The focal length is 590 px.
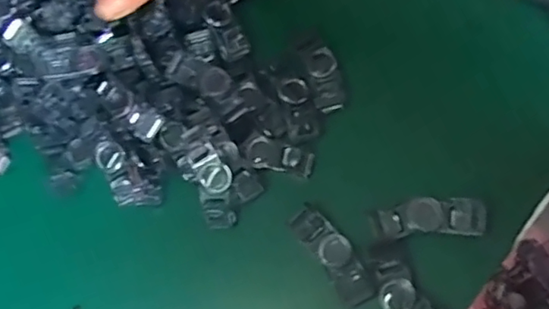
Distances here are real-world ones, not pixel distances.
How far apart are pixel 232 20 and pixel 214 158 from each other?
3.90 inches

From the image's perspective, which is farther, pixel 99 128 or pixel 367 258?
pixel 99 128

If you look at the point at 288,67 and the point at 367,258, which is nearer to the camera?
the point at 367,258

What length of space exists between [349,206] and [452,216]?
0.056 meters

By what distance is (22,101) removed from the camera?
15.22 inches

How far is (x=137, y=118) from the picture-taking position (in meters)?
0.346

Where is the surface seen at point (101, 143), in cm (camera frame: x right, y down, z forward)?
(-10.6, -0.7, 35.8)

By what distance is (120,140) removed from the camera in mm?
356

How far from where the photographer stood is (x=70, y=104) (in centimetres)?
38.0

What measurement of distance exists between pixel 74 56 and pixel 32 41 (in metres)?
0.039

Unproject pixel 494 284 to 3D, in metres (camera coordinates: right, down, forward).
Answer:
(0.202, 0.120, 0.541)

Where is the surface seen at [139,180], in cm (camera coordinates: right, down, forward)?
(-8.0, 1.5, 34.5)

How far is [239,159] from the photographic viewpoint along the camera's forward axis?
340 millimetres

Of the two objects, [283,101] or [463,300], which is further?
[283,101]

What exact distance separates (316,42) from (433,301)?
0.165 m

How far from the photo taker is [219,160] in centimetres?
33.2

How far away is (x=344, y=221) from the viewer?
0.331 m

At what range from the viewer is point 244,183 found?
1.113 ft

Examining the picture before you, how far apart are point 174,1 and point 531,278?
1.361 feet

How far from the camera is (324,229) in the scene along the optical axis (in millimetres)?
323

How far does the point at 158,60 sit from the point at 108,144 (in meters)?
0.066
